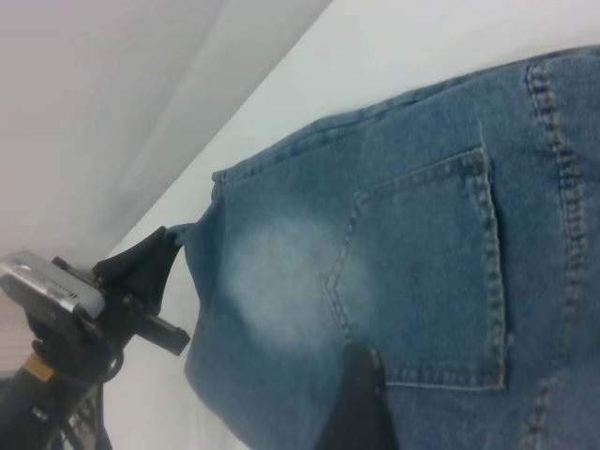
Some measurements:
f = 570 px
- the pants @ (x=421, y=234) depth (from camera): 31 centimetres
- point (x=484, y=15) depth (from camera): 31 centimetres
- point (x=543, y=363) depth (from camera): 25 centimetres
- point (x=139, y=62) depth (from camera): 53 centimetres
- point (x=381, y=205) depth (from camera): 34 centimetres
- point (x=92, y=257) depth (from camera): 100 centimetres
